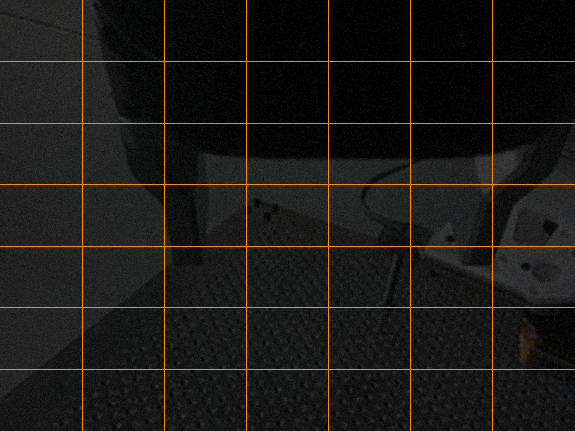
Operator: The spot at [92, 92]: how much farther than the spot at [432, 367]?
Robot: approximately 0.936 m
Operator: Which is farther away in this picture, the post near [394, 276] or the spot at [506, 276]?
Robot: the post near [394, 276]
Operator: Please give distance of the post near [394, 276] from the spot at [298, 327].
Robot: approximately 0.130 m
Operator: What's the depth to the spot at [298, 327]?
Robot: approximately 0.797 m
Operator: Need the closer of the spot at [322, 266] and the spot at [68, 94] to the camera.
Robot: the spot at [322, 266]
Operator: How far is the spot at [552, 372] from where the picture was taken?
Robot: approximately 0.527 m
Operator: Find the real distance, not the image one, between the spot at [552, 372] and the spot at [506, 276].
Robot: approximately 0.166 m
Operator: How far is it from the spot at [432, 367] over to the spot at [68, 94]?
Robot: approximately 1.266 m
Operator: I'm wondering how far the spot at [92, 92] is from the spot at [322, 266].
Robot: approximately 1.000 m
